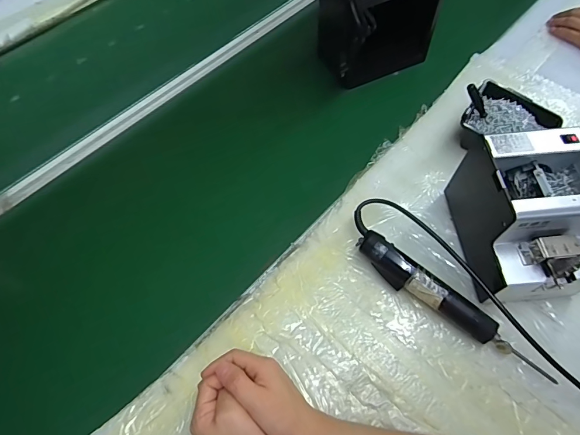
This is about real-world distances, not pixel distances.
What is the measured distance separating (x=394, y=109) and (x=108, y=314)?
2.254 ft

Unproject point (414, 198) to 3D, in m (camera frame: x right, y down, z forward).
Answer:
(0.198, -0.030, 0.589)

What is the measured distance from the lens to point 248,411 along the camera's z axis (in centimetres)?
37.6

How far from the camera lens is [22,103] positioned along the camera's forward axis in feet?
2.52

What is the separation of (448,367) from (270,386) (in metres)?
0.23

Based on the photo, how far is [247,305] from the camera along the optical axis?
1.689 ft

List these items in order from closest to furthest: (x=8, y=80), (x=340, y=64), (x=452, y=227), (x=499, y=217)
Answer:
(x=499, y=217)
(x=452, y=227)
(x=340, y=64)
(x=8, y=80)

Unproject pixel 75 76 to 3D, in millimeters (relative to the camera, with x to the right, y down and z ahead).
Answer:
(-459, -302, 796)

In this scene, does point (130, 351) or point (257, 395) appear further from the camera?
point (130, 351)

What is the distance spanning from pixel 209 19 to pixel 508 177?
76.8 centimetres

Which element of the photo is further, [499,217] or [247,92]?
[247,92]

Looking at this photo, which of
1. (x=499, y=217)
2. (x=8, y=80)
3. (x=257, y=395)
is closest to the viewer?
(x=257, y=395)

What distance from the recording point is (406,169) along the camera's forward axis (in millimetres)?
621

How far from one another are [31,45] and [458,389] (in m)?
1.10

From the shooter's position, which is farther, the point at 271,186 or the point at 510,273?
the point at 271,186

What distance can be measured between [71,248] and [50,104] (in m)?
0.31

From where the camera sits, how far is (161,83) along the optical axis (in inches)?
30.54

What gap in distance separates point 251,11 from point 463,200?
0.68 metres

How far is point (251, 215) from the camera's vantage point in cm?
83.4

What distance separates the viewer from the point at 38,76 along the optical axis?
2.639 feet

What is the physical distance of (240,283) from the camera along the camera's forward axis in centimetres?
83.6

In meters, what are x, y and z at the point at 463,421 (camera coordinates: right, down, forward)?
(0.204, 0.239, 0.434)

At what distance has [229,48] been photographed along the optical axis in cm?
80.3
